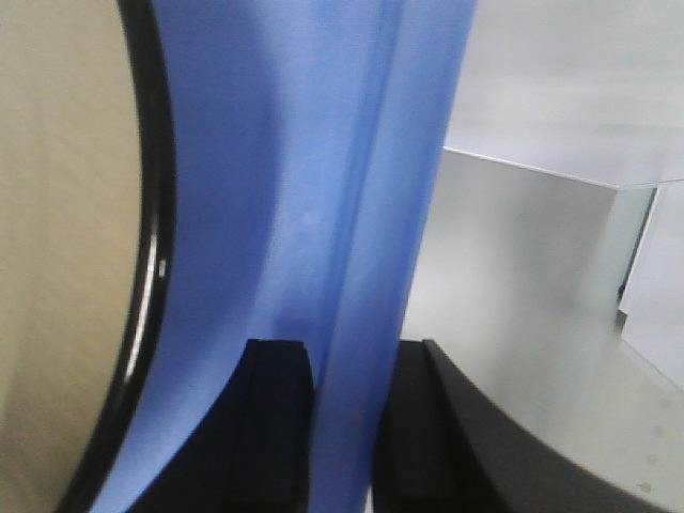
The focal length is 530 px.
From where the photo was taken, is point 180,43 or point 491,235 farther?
point 491,235

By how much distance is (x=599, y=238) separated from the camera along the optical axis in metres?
0.970

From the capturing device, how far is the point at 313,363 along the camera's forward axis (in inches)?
4.36

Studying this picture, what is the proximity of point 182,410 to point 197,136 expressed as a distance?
0.070 metres

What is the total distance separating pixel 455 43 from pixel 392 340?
0.197 ft

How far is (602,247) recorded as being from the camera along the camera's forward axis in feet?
3.187

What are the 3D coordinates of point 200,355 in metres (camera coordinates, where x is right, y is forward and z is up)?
(-0.036, 0.135, -0.030)

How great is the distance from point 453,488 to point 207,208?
0.280 ft

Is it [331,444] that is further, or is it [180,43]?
[180,43]

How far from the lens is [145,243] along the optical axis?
0.078 metres

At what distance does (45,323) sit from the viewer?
0.367ft

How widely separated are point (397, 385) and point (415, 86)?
59 mm

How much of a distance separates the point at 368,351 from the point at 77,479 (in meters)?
0.057

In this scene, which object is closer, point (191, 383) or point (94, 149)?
point (94, 149)

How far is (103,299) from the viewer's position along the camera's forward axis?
104 mm

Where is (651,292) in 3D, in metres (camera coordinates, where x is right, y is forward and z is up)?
(0.511, 0.880, -0.088)

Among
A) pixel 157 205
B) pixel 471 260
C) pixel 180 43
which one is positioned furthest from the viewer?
pixel 471 260

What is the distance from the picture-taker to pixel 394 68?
110 mm

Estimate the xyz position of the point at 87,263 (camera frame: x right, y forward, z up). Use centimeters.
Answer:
(-5.1, 10.8, -0.5)

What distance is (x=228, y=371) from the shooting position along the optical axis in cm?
13.7

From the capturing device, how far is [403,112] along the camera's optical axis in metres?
0.109

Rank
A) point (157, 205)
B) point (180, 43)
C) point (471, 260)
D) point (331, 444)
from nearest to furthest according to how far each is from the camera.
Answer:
point (157, 205), point (331, 444), point (180, 43), point (471, 260)

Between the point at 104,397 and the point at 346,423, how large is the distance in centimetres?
4.5
